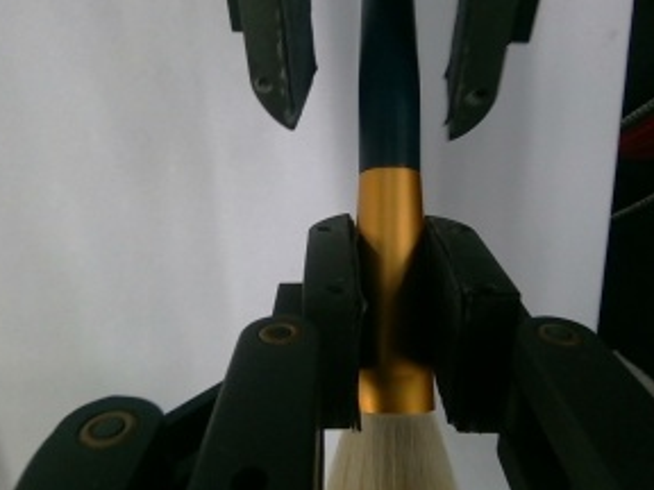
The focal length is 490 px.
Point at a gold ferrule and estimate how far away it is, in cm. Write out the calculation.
Location: (393, 375)
Edge pixels: (396, 169), (396, 411)
Size in the image = 411 − 169 = 242 px
Real size ≈ 4.1 cm
Depth = focal length × real size / size in the image = 490 × 4.1 / 242 = 8.3 cm
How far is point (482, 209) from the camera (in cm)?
20.7
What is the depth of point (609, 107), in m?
0.198
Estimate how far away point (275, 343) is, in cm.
6.8
